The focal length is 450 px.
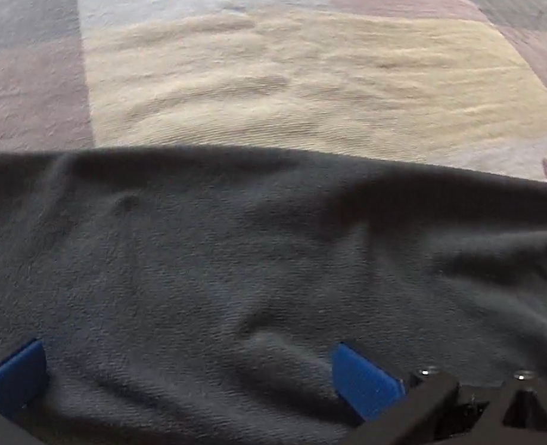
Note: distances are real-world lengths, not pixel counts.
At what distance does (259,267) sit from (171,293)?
0.036 metres

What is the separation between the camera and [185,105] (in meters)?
0.214

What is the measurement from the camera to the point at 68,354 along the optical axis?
141mm

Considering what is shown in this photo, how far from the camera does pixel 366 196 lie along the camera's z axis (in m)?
0.202

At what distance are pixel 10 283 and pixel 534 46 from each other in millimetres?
451

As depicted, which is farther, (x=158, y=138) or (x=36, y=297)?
(x=158, y=138)

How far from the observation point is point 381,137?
234 millimetres

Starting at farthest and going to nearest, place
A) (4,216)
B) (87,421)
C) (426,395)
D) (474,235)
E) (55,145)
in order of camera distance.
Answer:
(474,235) → (55,145) → (4,216) → (87,421) → (426,395)

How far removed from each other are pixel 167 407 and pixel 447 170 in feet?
0.578

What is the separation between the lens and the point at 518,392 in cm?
8.3

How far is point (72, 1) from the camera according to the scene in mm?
247

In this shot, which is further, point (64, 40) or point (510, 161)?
point (510, 161)

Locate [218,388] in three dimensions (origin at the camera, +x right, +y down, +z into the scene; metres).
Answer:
(-0.018, 0.058, 0.148)

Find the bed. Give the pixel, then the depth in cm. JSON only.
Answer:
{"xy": [254, 73], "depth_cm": 23.7}

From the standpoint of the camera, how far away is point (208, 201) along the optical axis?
18.4cm

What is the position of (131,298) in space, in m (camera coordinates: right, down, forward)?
(-0.052, 0.028, 0.158)

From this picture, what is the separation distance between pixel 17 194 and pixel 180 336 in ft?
0.302

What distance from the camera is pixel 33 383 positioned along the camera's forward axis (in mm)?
114

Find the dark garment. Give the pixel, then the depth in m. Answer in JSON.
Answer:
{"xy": [225, 265], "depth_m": 0.173}
